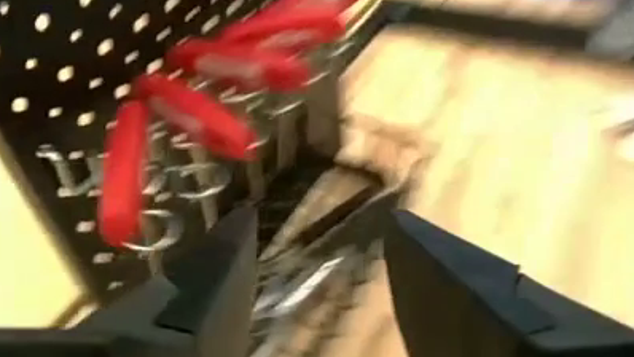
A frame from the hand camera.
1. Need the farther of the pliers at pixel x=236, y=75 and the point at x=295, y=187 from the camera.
The point at x=295, y=187
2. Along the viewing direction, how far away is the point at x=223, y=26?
0.302 meters
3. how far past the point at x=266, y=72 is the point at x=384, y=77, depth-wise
0.386 meters
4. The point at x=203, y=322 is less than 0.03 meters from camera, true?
No
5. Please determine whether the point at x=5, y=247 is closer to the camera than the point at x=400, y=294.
No
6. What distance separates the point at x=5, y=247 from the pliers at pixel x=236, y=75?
0.384 meters
